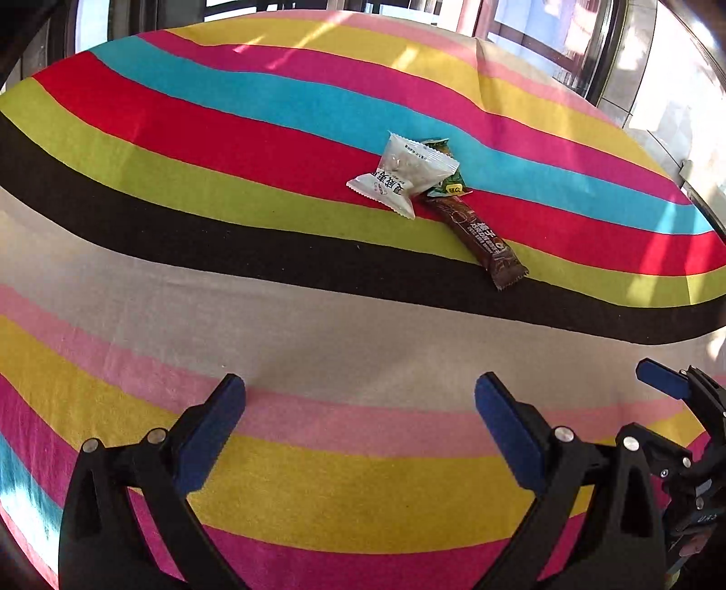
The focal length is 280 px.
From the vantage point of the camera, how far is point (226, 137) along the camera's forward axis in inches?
7.43

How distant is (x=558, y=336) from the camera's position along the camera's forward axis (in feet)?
0.521

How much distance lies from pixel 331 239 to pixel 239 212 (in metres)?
0.071

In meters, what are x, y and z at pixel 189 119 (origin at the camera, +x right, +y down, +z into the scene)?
(-0.151, -0.156, 0.172)

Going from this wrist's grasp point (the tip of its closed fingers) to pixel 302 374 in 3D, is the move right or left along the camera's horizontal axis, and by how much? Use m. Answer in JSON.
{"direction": "left", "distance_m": 0.027}

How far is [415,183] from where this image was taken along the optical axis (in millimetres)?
197

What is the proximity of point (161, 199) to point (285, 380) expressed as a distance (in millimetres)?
166

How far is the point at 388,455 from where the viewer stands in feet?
0.344

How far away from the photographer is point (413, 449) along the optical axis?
108 mm

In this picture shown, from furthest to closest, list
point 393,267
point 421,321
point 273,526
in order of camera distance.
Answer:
point 393,267
point 421,321
point 273,526

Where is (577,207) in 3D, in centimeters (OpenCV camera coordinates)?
(25.1, -10.6, 24.3)

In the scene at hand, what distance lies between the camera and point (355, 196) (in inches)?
8.22

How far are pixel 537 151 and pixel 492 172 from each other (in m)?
0.075

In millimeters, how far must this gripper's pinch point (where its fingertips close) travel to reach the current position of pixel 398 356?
19

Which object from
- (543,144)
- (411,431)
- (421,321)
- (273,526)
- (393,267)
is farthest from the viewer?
(543,144)

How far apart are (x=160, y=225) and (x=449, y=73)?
30.7cm

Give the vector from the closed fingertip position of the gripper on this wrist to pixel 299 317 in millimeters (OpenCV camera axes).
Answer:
(-32, -25, 9)

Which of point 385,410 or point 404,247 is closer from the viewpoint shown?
point 385,410

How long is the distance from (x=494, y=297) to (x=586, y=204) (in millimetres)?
224

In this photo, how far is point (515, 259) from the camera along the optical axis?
0.594 ft

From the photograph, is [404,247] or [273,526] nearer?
[273,526]

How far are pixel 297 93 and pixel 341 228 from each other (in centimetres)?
15.9

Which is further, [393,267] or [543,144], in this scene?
[543,144]

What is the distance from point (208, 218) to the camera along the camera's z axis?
171 millimetres

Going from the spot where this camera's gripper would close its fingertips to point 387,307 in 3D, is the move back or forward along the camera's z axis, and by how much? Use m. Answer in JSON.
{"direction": "forward", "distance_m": 0.021}

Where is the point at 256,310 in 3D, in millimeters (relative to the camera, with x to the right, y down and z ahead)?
(-55, 6, 138)

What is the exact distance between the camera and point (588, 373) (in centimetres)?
14.3
